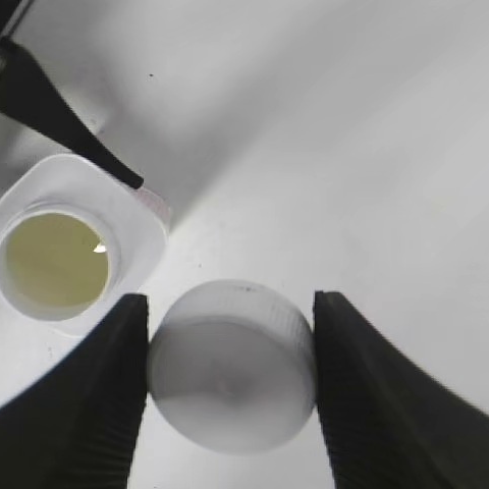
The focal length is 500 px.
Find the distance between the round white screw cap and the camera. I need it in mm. 107 millimetres.
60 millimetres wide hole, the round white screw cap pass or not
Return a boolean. True
